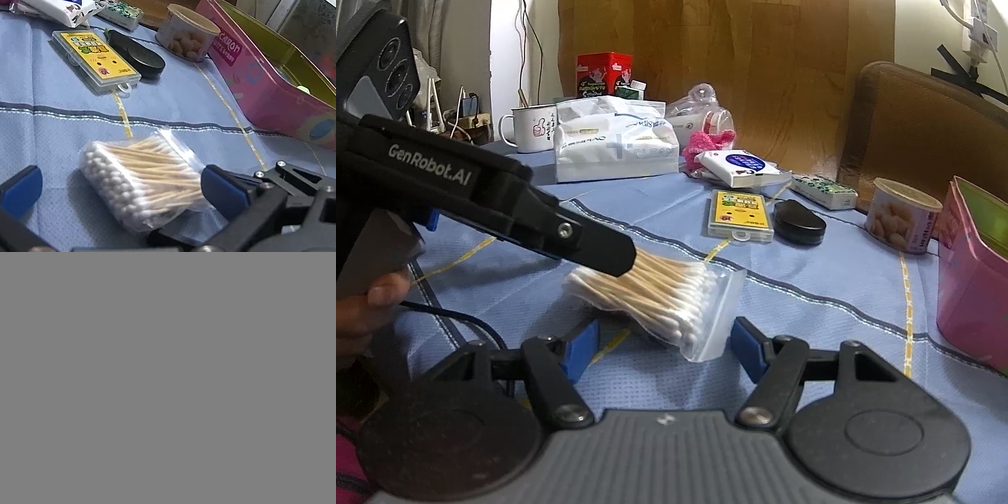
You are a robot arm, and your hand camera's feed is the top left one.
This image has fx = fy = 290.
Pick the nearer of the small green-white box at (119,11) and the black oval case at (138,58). The black oval case is the nearer one.
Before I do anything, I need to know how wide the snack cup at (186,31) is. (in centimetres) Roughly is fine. Close to 8 centimetres.
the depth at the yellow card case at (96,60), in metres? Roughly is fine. It's roughly 0.28 metres from the lens.
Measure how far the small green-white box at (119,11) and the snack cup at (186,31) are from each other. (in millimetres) About 100 millimetres, straight-line.
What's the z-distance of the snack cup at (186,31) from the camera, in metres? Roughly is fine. It's 0.39 metres away.
